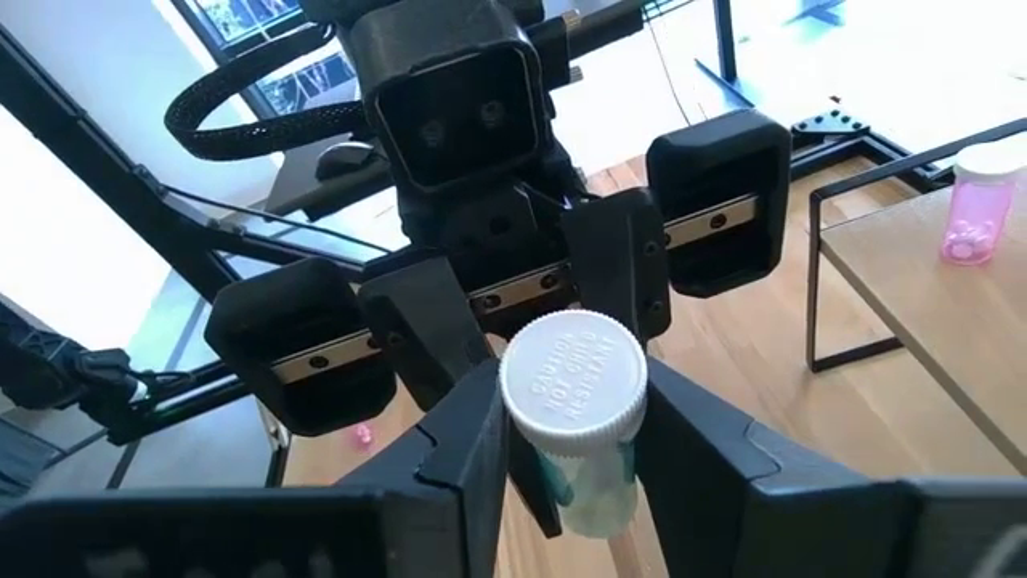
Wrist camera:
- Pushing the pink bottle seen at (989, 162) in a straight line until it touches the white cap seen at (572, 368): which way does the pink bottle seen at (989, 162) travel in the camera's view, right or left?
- left
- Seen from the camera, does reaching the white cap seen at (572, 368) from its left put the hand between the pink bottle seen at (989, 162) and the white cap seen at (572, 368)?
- no
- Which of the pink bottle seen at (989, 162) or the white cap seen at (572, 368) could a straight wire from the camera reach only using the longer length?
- the pink bottle
